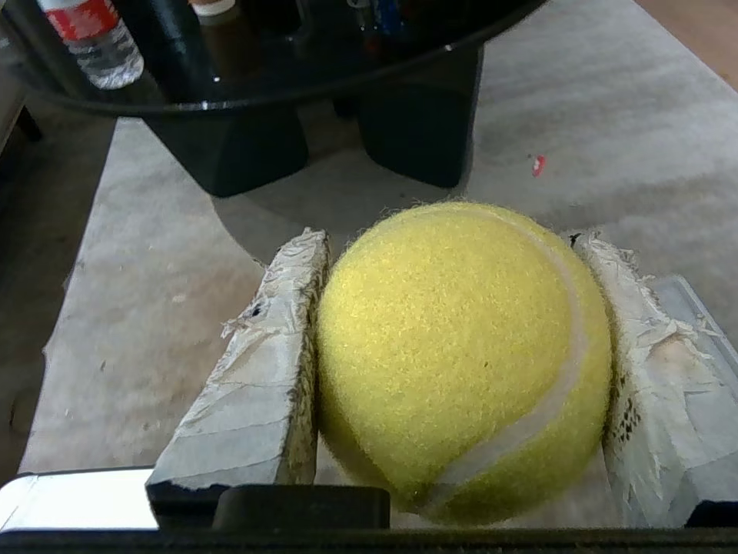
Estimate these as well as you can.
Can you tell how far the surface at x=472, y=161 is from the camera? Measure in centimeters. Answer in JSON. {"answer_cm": 107.3}
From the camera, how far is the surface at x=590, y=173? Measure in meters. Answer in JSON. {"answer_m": 0.992}
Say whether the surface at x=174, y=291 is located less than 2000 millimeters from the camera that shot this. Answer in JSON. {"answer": true}
